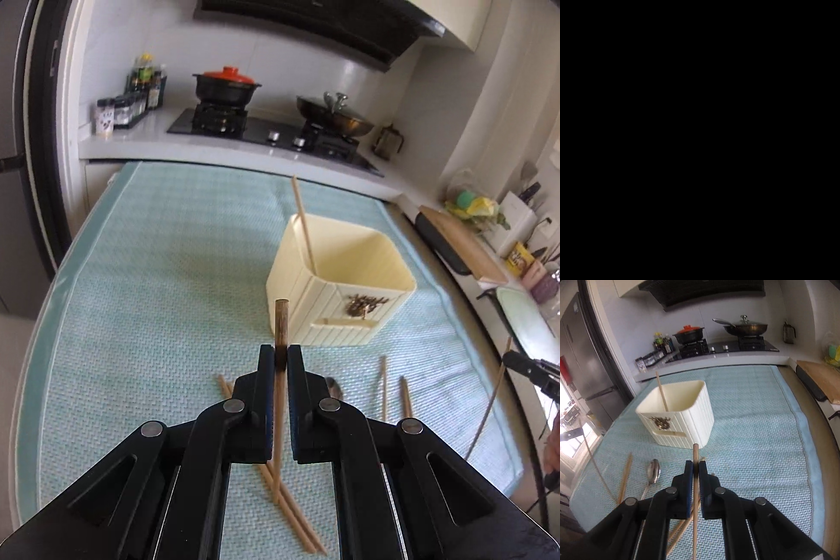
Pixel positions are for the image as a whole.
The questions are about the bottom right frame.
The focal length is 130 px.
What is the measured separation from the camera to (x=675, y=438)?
0.32 m

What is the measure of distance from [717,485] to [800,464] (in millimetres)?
267

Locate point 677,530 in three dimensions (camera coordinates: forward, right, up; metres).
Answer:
(0.187, -0.042, -0.212)

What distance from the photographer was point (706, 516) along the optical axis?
0.192ft

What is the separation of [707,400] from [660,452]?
0.628ft

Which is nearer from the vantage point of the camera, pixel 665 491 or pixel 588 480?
pixel 665 491

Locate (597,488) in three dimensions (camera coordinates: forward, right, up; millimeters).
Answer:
(290, -332, -218)

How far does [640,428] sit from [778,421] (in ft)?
1.53

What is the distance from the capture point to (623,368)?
0.78 metres

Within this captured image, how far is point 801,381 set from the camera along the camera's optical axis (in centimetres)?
44.3

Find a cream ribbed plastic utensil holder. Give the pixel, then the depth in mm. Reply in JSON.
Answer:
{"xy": [684, 418], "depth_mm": 259}

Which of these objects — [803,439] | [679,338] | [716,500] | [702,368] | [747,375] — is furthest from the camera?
[679,338]

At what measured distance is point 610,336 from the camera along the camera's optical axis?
0.61 m

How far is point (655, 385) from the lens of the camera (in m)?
0.74

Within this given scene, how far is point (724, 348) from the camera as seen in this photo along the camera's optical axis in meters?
0.75

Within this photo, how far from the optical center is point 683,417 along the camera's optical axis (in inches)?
10.12

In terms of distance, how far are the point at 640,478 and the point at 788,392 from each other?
573mm

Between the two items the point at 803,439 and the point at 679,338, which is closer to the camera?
the point at 803,439

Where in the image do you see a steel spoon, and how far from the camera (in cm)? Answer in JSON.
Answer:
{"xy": [653, 472], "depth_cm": 28.8}
